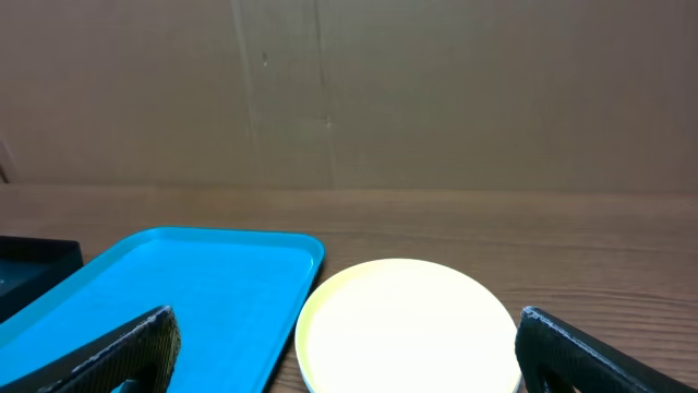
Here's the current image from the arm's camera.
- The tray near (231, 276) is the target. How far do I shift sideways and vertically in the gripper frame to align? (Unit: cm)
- The gripper should go 14.0cm to the left and 19.6cm down.
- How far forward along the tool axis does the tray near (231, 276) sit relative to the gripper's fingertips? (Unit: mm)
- Something like 275mm.
